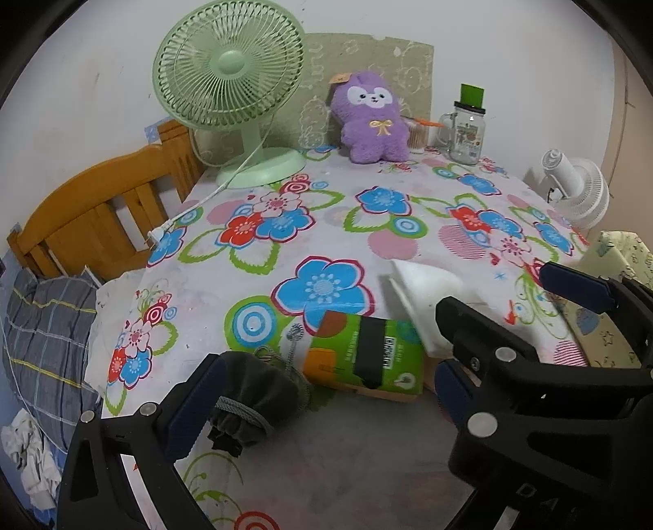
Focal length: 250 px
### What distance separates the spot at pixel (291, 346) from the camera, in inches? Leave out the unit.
7.2

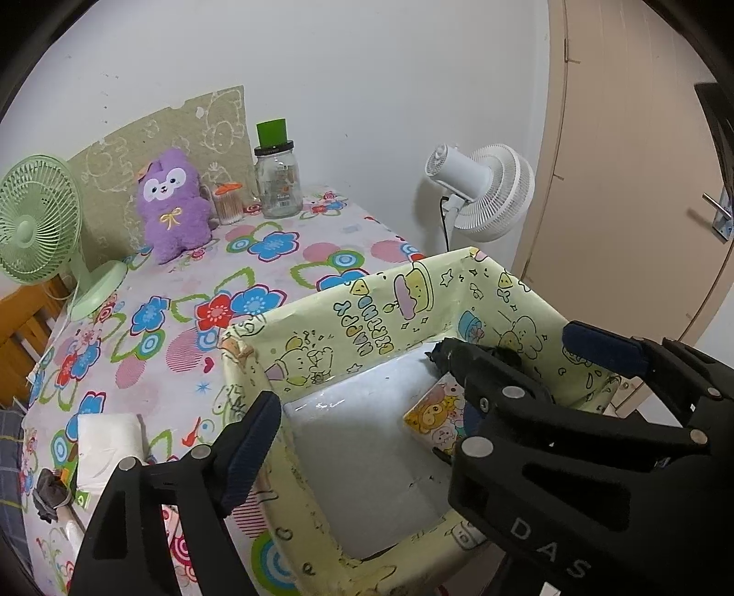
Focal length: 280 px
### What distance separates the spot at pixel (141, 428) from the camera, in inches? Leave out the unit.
7.6

